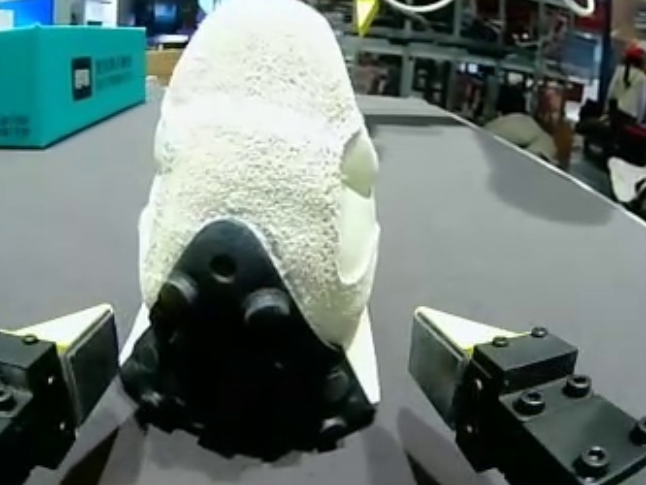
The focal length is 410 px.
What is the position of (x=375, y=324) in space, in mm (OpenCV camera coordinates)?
(24, 38, 185)

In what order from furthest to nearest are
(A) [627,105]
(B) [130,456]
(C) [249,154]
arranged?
(A) [627,105]
(B) [130,456]
(C) [249,154]

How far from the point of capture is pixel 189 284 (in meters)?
0.084

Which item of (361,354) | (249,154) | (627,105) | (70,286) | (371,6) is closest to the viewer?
(249,154)

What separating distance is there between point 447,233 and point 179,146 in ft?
0.739

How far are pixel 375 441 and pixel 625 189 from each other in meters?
2.362

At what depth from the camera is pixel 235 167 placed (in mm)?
81

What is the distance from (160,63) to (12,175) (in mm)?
3027

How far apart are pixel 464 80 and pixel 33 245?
280.2cm

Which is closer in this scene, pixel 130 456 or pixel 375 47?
pixel 130 456

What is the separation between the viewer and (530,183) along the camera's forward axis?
1.297ft

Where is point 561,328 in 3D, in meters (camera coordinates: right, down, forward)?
(0.120, 0.049, 0.180)

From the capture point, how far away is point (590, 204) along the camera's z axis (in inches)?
13.78

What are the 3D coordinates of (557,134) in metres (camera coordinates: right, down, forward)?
(2.071, -0.827, 3.075)

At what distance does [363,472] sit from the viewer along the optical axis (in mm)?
115

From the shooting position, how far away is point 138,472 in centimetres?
10.3

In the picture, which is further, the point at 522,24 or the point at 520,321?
the point at 522,24

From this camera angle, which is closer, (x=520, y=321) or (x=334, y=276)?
(x=334, y=276)

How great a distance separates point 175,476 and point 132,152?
368 mm

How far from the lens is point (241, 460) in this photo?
11.5cm

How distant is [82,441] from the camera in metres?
0.107

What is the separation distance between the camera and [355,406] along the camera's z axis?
12.4 cm

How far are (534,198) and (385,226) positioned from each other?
0.175 metres
